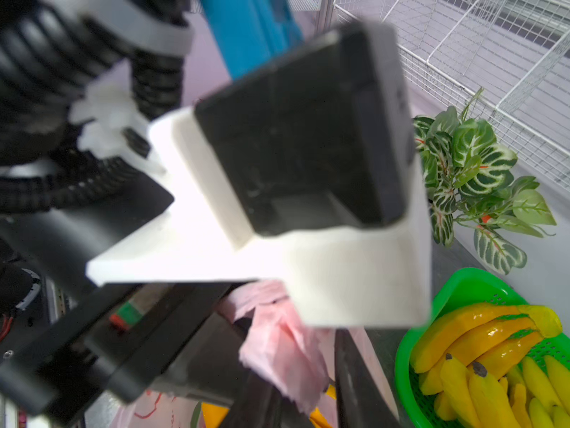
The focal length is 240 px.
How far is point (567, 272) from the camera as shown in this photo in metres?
0.396

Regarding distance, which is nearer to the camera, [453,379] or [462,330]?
[453,379]

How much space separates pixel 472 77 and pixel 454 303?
39.3 centimetres

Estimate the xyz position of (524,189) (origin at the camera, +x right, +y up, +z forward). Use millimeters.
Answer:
(247, 24, 223)

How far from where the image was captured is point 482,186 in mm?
220

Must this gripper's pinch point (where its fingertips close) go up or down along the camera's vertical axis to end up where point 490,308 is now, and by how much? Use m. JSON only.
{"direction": "down", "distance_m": 0.098}

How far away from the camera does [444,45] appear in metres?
0.432

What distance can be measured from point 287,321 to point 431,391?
379 millimetres

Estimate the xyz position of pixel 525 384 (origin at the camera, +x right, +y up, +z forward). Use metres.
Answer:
(0.371, -0.245, 0.341)

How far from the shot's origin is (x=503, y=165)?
204 millimetres

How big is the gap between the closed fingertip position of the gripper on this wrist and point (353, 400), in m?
0.035

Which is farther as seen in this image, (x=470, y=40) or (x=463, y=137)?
(x=470, y=40)

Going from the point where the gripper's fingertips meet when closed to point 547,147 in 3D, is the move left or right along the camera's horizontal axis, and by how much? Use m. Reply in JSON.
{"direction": "right", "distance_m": 0.300}

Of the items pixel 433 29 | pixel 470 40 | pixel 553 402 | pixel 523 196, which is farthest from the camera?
pixel 433 29

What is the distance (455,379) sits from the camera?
26.5 centimetres

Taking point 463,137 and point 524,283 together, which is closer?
point 463,137

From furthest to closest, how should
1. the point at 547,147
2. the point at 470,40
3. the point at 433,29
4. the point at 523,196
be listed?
the point at 433,29
the point at 470,40
the point at 547,147
the point at 523,196

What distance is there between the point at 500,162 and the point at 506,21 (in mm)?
316

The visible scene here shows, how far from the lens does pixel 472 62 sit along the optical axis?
0.404 metres

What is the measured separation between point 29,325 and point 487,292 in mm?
719

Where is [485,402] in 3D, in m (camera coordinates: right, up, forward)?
(0.216, -0.190, 0.243)

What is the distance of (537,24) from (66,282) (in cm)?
56.9

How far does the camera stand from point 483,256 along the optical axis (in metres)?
0.273

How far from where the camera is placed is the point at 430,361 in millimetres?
339

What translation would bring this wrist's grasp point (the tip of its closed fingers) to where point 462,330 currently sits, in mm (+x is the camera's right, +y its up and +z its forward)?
(288, -134, 283)

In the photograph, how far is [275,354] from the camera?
0.075 metres

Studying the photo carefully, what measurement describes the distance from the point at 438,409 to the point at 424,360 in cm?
5.5
